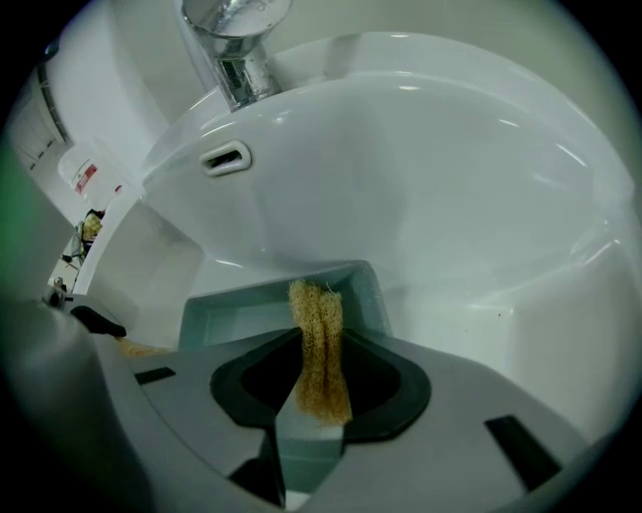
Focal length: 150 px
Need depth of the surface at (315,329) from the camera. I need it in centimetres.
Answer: 10.1 centimetres
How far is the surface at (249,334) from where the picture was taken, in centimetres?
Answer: 13.3 centimetres
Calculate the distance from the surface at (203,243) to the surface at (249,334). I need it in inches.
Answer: 6.1 inches
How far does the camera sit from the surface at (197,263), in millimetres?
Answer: 202 millimetres
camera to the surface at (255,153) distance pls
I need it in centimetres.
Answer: 7.0 centimetres
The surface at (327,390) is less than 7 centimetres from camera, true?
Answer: no
